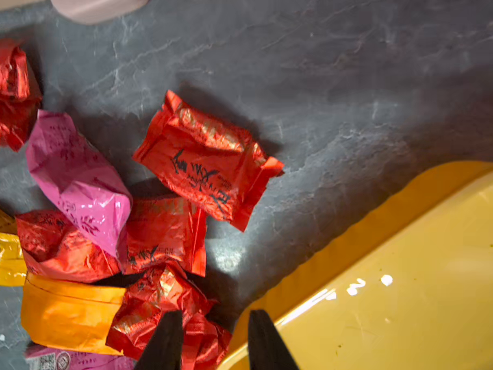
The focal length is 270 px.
**Question:** How wide is the red tea bag at x=203, y=155, for grasping purposes? Roughly is fine.
**Answer:** 57 mm

**Question:** How far away from the viewer does the shallow mustard-yellow plastic storage box at x=441, y=316 sit? Roughly is fine.
**Answer:** 194 mm

**Question:** How long is the pink packet at x=76, y=177 at its longest point? Roughly is fine.
**Answer:** 95 mm

**Question:** Please tell me how long the red tea bag at x=203, y=155 is. Roughly is fine.
**Answer:** 93 mm

